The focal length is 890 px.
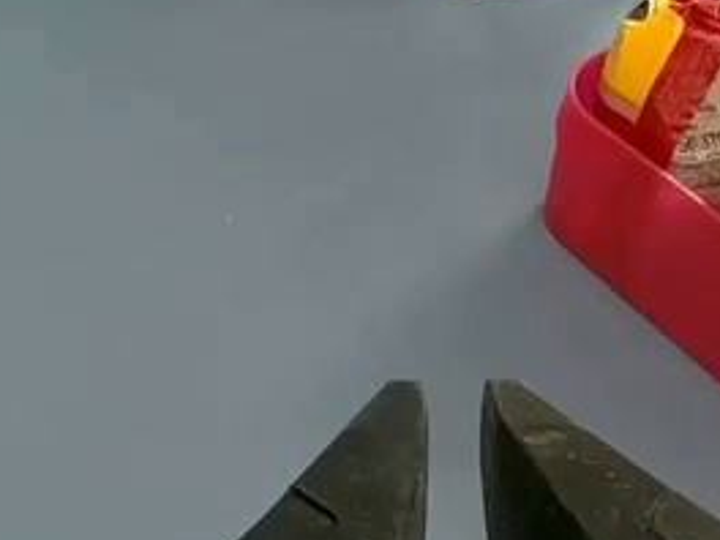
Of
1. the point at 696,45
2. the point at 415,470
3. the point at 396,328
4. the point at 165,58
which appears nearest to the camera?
the point at 415,470

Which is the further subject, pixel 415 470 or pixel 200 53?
pixel 200 53

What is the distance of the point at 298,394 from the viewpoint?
296mm

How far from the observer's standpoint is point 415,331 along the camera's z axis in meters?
0.32

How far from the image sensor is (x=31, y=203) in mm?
326

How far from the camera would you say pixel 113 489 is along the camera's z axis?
0.27 meters

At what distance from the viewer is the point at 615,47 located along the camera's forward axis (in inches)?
11.22

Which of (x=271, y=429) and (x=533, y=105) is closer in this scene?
(x=271, y=429)

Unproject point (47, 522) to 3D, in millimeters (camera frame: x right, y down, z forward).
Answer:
(-91, 74, 263)

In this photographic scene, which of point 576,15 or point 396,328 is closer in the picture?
point 396,328

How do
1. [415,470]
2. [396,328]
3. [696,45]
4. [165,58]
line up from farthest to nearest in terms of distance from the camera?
1. [165,58]
2. [396,328]
3. [696,45]
4. [415,470]

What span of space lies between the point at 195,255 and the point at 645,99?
0.16 m

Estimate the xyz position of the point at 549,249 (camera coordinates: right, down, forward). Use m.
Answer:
(0.073, -0.008, 0.343)

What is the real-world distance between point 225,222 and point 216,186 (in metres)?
0.02

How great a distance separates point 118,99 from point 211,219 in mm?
70

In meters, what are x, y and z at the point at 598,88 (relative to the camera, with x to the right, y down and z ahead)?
(0.079, -0.060, 0.296)

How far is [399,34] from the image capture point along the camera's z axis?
40.1 centimetres

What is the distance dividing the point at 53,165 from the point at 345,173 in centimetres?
10.9

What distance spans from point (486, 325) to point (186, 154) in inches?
5.19

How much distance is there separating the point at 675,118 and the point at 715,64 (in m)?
0.02

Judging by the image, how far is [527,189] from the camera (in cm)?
35.8

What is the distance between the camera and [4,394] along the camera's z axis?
28.4 centimetres

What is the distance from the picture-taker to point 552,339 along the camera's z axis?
1.052 ft
